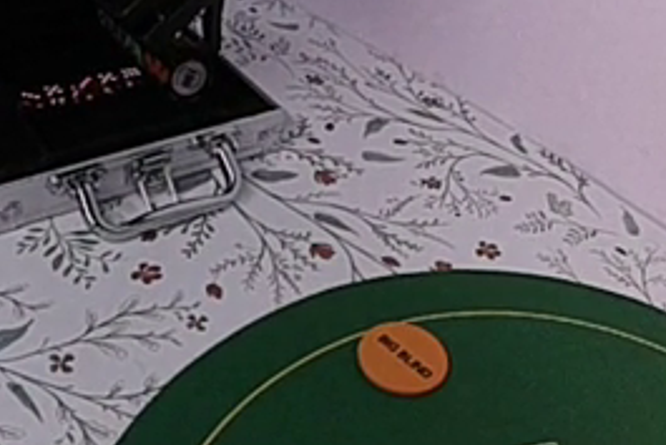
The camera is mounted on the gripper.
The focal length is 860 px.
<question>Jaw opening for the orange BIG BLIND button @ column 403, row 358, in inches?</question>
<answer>1.9</answer>
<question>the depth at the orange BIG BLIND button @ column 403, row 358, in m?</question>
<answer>0.445</answer>
